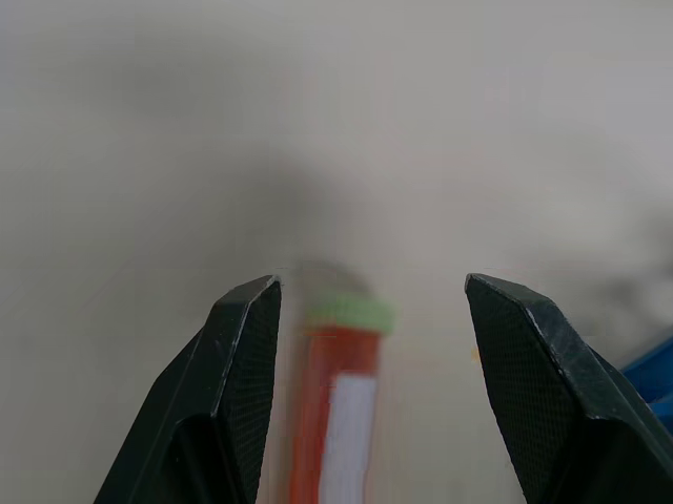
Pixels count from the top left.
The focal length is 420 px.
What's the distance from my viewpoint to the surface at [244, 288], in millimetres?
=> 86 mm
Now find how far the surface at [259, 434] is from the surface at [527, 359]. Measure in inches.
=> 2 in
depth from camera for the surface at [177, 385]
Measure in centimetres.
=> 6 cm
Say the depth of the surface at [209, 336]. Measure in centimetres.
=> 7 cm
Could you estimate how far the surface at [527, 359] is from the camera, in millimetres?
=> 71 mm
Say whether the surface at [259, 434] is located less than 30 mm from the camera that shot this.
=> no
